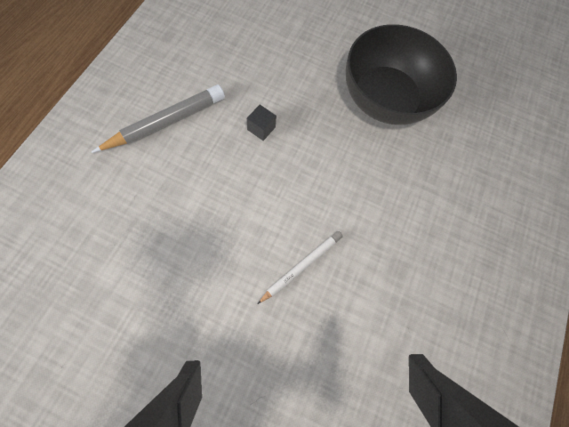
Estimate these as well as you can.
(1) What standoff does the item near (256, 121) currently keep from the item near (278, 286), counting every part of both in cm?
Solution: 13
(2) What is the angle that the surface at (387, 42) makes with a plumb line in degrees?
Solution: 19
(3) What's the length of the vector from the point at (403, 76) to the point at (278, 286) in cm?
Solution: 28
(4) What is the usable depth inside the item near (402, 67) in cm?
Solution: 4
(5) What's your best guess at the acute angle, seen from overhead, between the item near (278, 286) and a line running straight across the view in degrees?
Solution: 40
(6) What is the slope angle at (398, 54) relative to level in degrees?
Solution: 54
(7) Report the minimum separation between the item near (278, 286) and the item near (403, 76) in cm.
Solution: 12
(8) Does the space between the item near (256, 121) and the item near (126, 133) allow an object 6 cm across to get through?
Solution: No.
